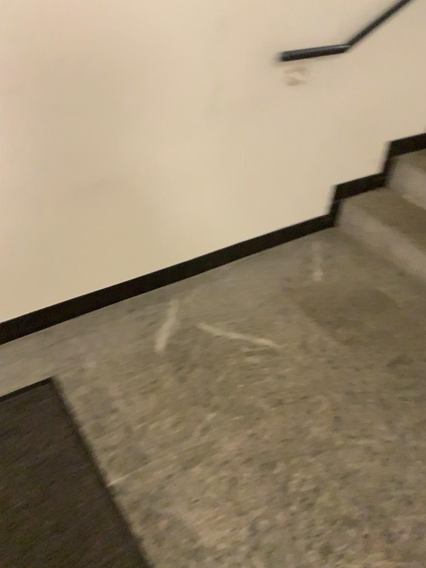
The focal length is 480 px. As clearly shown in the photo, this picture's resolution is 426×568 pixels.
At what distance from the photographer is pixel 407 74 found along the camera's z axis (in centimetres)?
211

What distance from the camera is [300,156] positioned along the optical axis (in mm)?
2043

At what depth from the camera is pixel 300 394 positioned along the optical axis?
164cm

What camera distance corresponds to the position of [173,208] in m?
1.84

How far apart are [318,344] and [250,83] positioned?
991 mm

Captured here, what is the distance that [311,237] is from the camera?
2.37m

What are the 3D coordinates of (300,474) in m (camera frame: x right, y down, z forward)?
(0.26, 0.56, 1.42)

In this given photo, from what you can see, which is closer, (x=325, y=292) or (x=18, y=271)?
(x=18, y=271)

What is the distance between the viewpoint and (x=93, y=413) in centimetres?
154

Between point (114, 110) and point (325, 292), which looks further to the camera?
point (325, 292)

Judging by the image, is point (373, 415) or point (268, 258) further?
point (268, 258)

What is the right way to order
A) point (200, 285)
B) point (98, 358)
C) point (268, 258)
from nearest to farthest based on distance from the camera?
point (98, 358) → point (200, 285) → point (268, 258)

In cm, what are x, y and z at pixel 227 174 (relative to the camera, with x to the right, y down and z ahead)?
(6, -43, 189)

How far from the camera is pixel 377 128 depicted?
2.21 m

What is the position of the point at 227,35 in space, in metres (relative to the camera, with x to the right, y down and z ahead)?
(0.05, -0.80, 1.54)

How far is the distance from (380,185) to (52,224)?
5.45 feet

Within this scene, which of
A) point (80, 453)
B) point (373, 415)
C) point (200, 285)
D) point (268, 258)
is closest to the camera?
point (80, 453)

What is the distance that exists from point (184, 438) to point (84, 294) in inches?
27.3

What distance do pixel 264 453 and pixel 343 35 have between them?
1502 mm

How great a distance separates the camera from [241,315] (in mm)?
1933

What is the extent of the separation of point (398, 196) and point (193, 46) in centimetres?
138

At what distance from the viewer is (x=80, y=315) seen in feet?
6.13

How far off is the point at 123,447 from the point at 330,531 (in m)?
0.63
